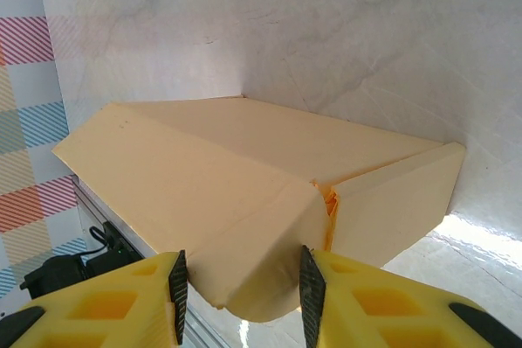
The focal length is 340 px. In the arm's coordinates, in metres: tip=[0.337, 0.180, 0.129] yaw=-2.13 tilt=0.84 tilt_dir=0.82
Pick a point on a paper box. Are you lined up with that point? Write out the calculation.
Paper box: pixel (225, 177)
Spot straight below the gripper: (244, 268)
Gap right in the picture ~ -0.028 m
Gap up in the picture ~ 0.012 m
Picture right, in the arm's axes = (cos(yaw), sin(yaw)) = (cos(-2.13), sin(-2.13)) = (-0.531, -0.848)
Picture up, in the arm's axes = (-sin(yaw), cos(yaw)) = (0.848, -0.531)
Move = gap right * picture right + gap up * picture up = -0.028 * (-0.531, -0.848) + 0.012 * (0.848, -0.531) = (0.025, 0.017) m
Target = tip + move = (0.337, 0.180) + (0.025, 0.017) = (0.362, 0.197) m
Length of the move = sqrt(0.025**2 + 0.017**2) = 0.030 m
Lined up (within 0.02 m)? 0.030 >= 0.02, so no
